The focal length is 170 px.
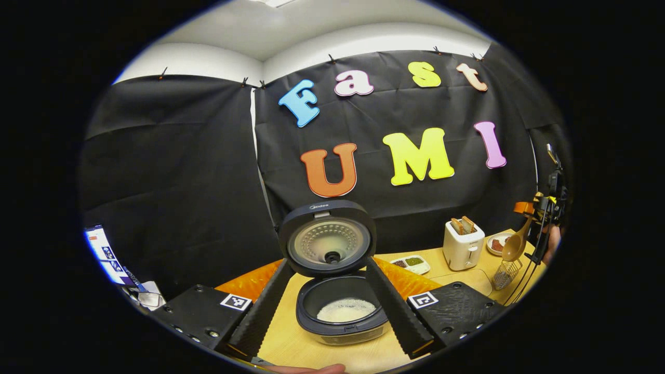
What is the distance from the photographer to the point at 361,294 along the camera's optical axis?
338 mm

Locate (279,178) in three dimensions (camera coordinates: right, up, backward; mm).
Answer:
(-311, 59, -943)

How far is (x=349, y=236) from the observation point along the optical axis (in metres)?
0.354

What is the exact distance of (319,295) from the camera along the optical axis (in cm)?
33.5

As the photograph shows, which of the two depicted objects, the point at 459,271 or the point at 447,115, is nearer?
the point at 459,271

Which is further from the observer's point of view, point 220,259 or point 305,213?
point 220,259

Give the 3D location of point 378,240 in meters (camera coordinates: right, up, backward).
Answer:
(0.228, -0.290, -0.748)

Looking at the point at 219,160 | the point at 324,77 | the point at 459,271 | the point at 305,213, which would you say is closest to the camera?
the point at 305,213

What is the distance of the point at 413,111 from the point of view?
0.690m

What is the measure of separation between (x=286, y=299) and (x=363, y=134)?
0.882 m

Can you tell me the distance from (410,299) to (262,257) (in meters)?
1.000

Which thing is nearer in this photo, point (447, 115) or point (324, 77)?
point (447, 115)

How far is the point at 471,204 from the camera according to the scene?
611 millimetres

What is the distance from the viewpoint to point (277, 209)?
38.46 inches

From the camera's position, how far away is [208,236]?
2.011 feet

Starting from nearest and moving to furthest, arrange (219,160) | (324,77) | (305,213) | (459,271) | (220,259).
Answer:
1. (305,213)
2. (459,271)
3. (220,259)
4. (219,160)
5. (324,77)

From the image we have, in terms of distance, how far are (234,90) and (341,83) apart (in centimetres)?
70.8

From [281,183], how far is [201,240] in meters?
0.590

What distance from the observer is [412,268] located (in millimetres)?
471

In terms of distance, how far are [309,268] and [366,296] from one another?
0.168 meters

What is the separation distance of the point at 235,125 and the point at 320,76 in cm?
64.1

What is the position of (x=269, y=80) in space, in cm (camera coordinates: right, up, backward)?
(-49.9, 97.7, -100.2)

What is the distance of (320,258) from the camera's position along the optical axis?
37.6 centimetres
